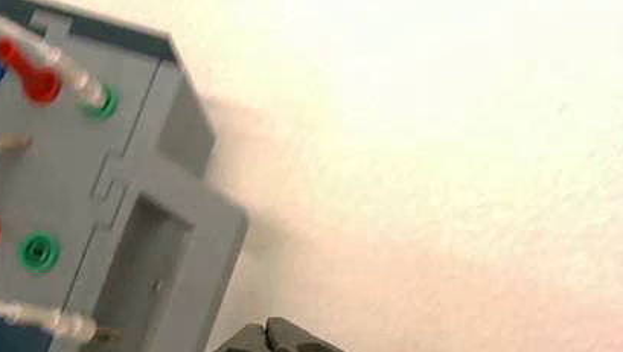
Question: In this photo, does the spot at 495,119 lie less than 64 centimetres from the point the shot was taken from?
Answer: yes

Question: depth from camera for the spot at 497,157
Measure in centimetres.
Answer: Its depth is about 31.0 centimetres.

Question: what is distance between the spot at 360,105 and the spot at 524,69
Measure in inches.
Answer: The distance is about 3.1 inches.

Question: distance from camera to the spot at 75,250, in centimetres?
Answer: The camera is 20.9 centimetres from the spot at 75,250.

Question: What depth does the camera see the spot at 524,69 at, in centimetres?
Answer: The spot at 524,69 sits about 32.0 centimetres away.

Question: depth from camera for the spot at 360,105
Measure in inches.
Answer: Maybe 12.5 inches.

